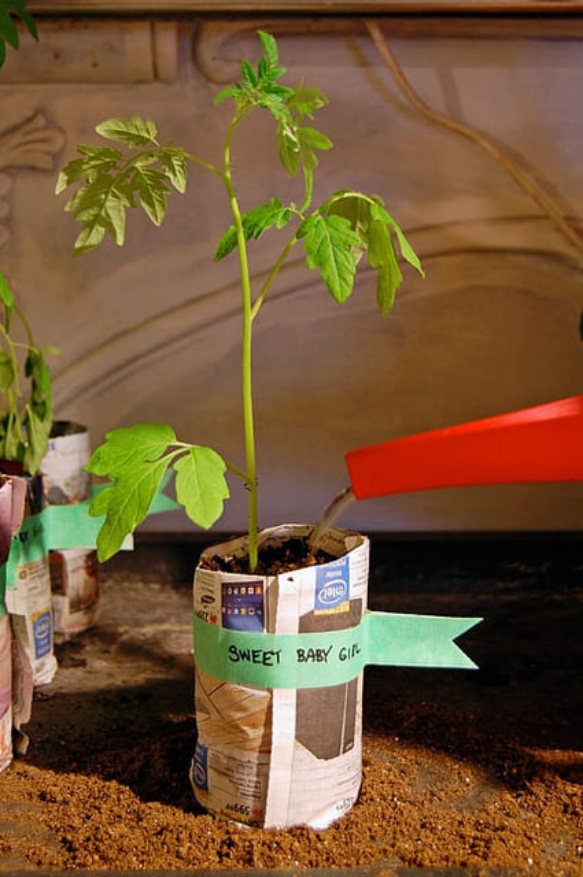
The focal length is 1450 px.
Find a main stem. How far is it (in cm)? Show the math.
Pixel: (244, 370)
Opposite edges: (236, 119), (253, 567)
Size in pixels = √((253 - 236)² + (567 - 119)²) = 448 px
Real size ≈ 20.3 cm
Depth = focal length × real size / size in pixels = 1450 × 20.3 / 448 = 65.7 cm
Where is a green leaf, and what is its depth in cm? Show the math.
Pixel: (128, 480)
Opposite edges: (100, 559), (147, 424)
Size in pixels = √((147 - 100)² + (559 - 424)²) = 143 px
Real size ≈ 6.1 cm
Depth = focal length × real size / size in pixels = 1450 × 6.1 / 143 = 61.9 cm
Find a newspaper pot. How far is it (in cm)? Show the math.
Pixel: (281, 722)
Opposite edges: (270, 826), (292, 525)
Size in pixels = √((292 - 270)² + (826 - 525)²) = 302 px
Real size ≈ 13.4 cm
Depth = focal length × real size / size in pixels = 1450 × 13.4 / 302 = 64.3 cm
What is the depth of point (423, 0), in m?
0.86
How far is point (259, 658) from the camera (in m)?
0.63
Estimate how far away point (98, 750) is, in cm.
71.5
